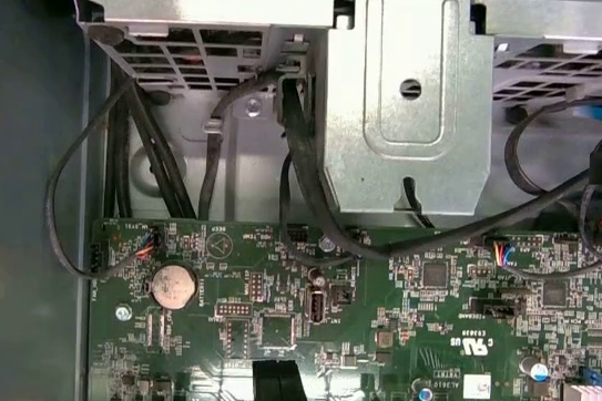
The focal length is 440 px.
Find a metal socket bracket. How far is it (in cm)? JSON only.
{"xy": [404, 91], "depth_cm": 12.5}
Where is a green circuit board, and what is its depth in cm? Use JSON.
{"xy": [379, 333], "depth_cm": 20.5}
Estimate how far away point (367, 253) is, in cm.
17.3
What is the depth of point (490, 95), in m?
0.125
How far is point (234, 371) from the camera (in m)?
0.206
